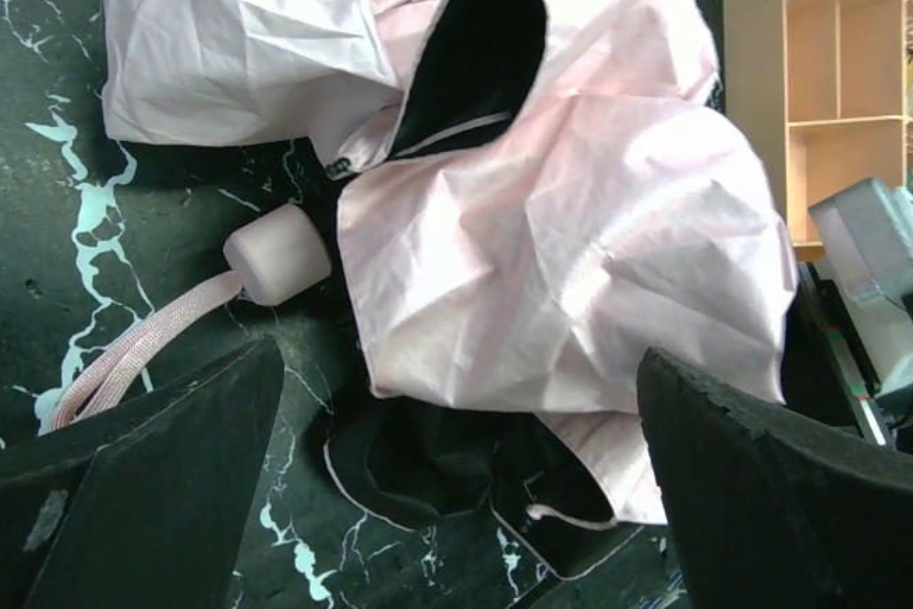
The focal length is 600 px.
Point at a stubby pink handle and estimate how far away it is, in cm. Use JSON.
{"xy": [280, 254], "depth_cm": 18.9}
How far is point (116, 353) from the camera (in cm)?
20.1
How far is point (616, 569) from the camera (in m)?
0.369
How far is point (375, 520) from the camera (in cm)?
26.9
